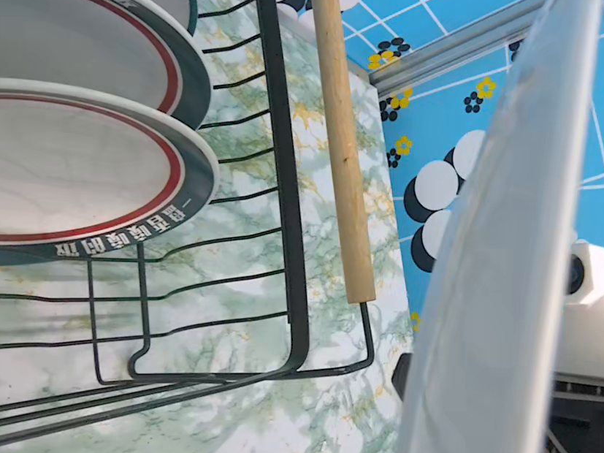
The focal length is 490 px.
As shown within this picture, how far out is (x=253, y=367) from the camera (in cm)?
48.1

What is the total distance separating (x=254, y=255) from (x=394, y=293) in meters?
0.279

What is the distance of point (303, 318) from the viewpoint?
1.040 ft

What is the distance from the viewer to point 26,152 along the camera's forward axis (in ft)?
0.901

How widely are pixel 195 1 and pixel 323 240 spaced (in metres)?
0.341

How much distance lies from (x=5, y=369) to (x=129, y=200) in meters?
0.122

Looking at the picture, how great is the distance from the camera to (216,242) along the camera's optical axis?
1.554 ft

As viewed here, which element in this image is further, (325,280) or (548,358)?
(325,280)

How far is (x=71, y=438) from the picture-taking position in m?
0.355

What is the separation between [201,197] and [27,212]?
96 mm

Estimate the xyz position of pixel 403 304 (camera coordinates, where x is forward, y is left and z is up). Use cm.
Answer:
(73.3, -16.2, -11.1)

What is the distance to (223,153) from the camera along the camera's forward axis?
0.522m

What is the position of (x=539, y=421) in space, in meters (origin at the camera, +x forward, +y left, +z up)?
(0.052, -0.028, -0.021)

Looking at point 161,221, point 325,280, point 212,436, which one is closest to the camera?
point 161,221

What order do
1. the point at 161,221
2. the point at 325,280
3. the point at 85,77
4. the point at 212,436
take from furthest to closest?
the point at 325,280 → the point at 212,436 → the point at 161,221 → the point at 85,77

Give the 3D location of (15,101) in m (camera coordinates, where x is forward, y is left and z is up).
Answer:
(0.236, 0.114, 0.047)

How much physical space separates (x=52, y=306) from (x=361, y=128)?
0.500 meters

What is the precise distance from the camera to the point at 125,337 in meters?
0.395

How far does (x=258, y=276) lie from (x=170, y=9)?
0.234 meters

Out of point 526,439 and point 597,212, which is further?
point 597,212

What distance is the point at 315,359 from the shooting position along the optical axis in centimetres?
55.2

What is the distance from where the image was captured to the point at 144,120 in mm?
251

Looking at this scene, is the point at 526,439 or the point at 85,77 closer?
the point at 526,439
